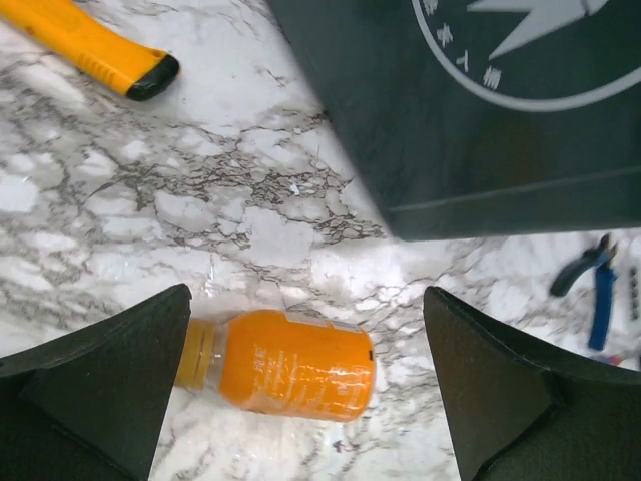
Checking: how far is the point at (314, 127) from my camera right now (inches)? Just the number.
12.4
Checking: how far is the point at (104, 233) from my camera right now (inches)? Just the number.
9.1
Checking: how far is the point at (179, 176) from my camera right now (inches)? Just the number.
10.1
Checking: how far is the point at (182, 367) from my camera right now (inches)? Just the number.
8.2
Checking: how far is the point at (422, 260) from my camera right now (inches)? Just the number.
14.1
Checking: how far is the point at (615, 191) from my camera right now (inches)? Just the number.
7.0
